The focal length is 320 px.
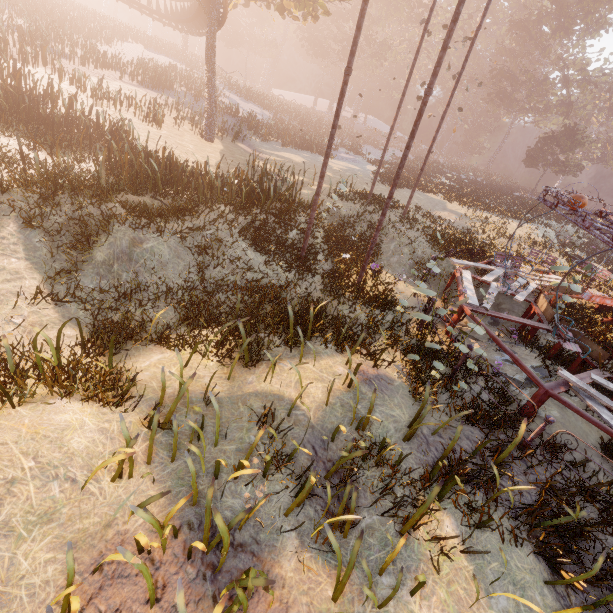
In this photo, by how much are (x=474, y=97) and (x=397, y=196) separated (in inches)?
2560

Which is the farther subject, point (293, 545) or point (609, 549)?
point (609, 549)

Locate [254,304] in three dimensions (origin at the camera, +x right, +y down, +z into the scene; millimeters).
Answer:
(-1362, -61, 8369)

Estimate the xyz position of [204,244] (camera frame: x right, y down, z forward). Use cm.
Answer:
(-299, -183, 932)

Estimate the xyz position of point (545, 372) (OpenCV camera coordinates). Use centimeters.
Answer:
(654, 180, 886)

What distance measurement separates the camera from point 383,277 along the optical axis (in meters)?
11.3

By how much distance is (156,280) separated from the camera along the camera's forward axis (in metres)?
8.00

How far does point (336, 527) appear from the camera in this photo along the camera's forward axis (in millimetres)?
4568

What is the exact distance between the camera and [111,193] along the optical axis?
8516mm

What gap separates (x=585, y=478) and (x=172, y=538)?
7052mm

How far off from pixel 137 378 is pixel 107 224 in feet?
15.2

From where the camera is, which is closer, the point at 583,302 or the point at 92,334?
the point at 92,334

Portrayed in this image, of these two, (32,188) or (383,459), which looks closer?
(383,459)

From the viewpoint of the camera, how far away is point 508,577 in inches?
177

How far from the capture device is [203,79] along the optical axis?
110 feet

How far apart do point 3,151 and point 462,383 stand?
15.2 meters

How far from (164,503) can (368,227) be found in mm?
13447

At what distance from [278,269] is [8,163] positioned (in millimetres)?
8855

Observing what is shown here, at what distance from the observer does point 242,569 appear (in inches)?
152

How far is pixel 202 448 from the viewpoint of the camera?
4.91 m

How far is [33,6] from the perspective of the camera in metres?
26.8

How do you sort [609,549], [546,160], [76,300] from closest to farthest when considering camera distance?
[609,549]
[76,300]
[546,160]

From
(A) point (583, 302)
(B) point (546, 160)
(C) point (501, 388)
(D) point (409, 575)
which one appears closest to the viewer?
(D) point (409, 575)
